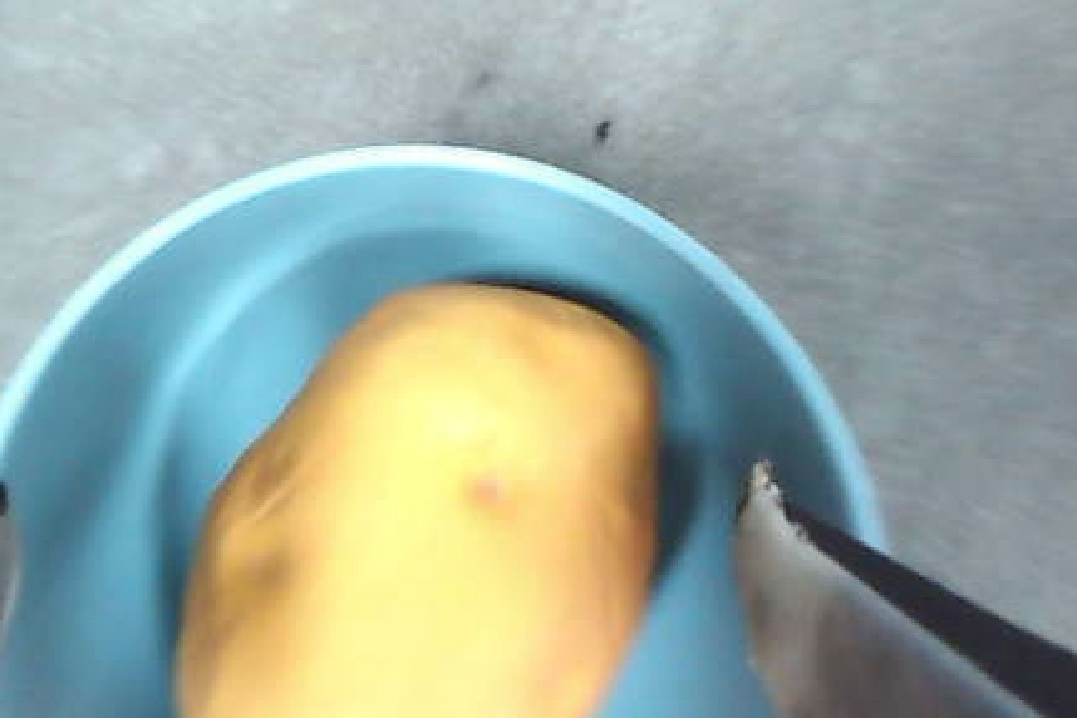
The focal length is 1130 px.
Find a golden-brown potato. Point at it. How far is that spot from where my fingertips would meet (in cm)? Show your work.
Where the fingertips would meet: at (376, 513), depth ≈ 13.4 cm
Golden-brown potato: at (435, 548), depth ≈ 14.6 cm
Ahead = object depth - fingertip depth = 14.6 - 13.4 = 1.2 cm
Right of the fingertips ≈ 0.8 cm
Down from the fingertips ≈ 0.7 cm
Straight-line distance = √(ahead² + right² + down²) = √(1.2² + 0.8² + 0.7²) = 1.6 cm
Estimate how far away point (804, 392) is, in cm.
15.1
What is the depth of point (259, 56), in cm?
21.9
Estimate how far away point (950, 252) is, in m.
0.206
